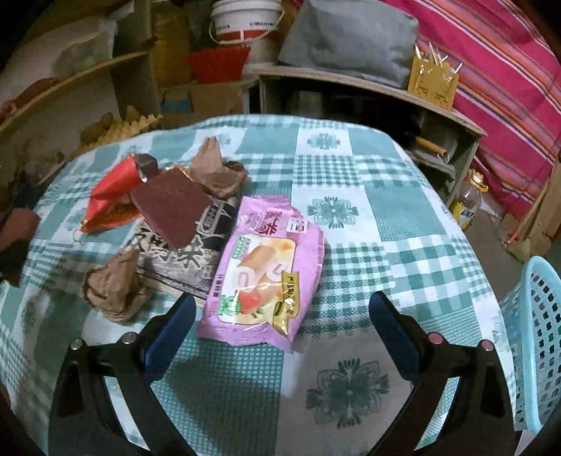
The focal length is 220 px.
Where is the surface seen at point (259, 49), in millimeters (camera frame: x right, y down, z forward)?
(-87, -715, 627)

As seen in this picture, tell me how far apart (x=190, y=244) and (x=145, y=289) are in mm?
48

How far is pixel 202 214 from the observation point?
164 millimetres

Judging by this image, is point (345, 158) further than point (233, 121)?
No

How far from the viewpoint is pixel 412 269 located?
0.492ft

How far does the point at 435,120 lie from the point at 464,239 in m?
0.658

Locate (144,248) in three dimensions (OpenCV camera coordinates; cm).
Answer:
(-10.6, 1.4, 14.3)

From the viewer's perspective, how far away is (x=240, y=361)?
0.108 m

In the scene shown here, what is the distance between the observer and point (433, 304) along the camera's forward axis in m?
0.128

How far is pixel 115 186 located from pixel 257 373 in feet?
0.657

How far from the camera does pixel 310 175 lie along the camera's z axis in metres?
0.237

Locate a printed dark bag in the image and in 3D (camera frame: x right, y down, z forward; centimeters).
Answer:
[182, 253], at (-7.1, 1.6, 14.5)

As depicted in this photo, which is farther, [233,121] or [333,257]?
[233,121]

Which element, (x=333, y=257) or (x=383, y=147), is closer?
(x=333, y=257)

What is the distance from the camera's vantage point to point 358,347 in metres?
0.114

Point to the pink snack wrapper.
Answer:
(267, 267)

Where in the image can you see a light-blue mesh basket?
(536, 344)

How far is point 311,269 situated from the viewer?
0.123 m

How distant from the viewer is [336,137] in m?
0.305

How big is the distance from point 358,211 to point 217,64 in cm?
66.5
